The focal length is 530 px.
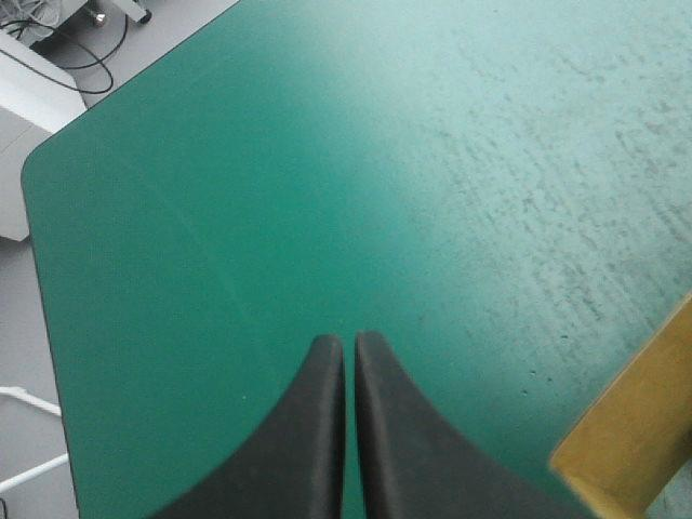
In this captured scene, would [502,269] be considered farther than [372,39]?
No

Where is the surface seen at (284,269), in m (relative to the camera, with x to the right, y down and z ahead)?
(-0.046, 0.030, 0.434)

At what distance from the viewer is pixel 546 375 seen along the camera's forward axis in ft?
1.102

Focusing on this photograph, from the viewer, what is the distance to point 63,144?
0.591 metres

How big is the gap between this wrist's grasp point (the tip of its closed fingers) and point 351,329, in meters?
0.279

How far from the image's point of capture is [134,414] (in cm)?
45.1

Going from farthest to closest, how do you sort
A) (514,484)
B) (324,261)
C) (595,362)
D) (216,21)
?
(216,21) > (324,261) > (595,362) > (514,484)

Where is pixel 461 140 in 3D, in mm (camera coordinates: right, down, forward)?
(90, -71, 404)

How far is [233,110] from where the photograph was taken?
50.5 cm

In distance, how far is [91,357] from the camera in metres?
0.487

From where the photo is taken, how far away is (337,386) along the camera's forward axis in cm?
9.4

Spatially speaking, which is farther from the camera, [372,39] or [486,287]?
[372,39]

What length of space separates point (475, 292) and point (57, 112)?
1.635 meters

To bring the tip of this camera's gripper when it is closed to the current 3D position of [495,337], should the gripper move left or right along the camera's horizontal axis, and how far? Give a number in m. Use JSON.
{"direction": "right", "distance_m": 0.100}

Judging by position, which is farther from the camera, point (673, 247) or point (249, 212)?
point (249, 212)

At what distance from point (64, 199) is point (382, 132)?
35.1 cm

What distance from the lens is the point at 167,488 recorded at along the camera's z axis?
420mm

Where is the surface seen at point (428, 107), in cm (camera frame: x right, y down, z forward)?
(6.9, -10.0, 42.3)

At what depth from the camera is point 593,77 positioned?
0.379m

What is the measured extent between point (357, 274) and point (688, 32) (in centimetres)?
27.9

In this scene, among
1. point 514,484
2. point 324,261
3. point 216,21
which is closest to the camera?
point 514,484

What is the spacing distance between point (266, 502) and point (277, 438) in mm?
16

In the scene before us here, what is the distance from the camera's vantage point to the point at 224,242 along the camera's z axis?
0.465 metres

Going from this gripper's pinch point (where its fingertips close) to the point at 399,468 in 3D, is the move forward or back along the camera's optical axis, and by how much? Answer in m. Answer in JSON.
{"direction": "back", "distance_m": 0.052}

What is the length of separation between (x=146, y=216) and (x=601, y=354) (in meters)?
0.399

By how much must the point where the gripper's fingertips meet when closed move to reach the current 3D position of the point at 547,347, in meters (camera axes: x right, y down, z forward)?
(0.129, 0.041, 0.220)

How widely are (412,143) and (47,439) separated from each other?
61.90 inches
